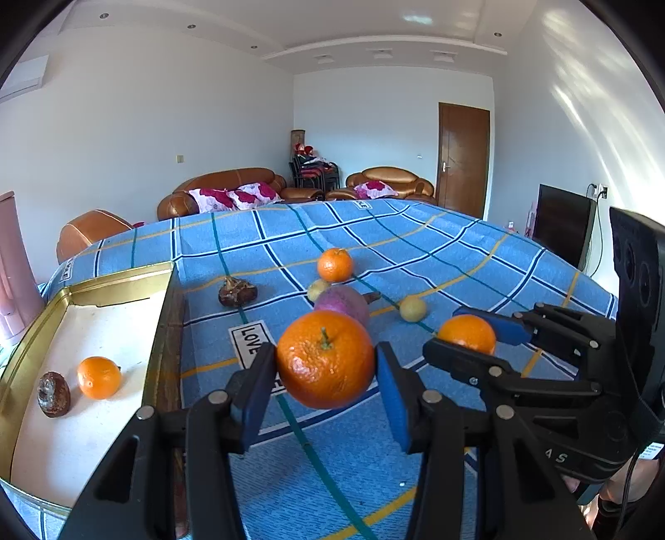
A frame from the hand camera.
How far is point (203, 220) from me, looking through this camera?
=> 0.41 m.
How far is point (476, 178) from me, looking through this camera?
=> 3.45 m.
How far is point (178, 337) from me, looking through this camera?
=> 0.21 m.
